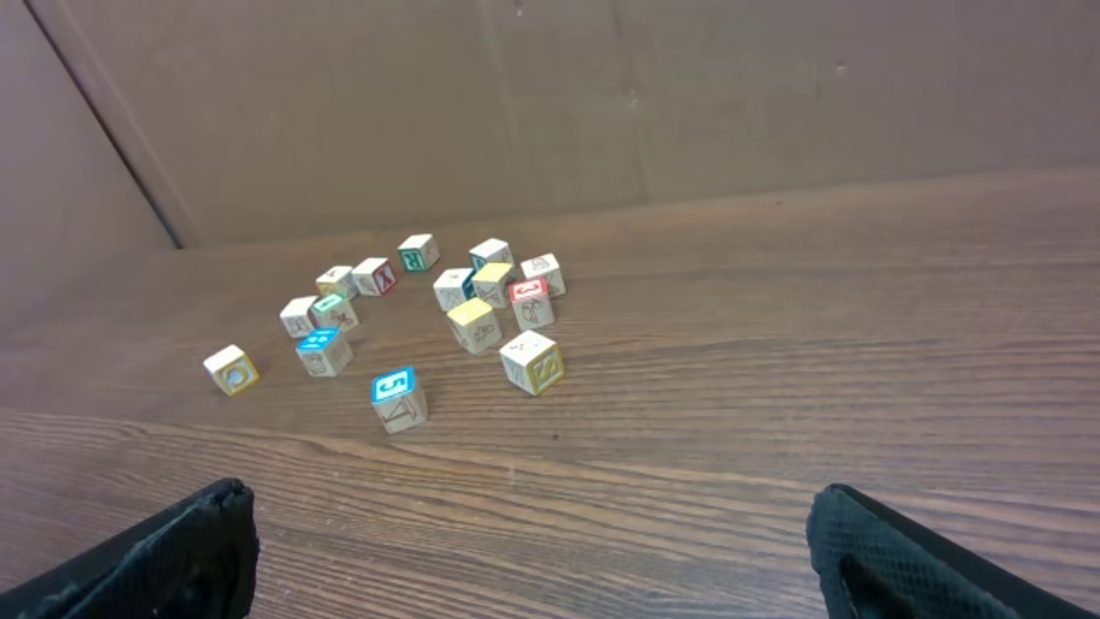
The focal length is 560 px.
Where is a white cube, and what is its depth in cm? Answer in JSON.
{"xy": [528, 353], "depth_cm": 39.0}
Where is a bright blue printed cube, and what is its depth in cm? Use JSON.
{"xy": [399, 401], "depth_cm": 39.0}
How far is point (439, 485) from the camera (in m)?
0.348
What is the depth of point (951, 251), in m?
0.420
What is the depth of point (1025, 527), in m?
0.242
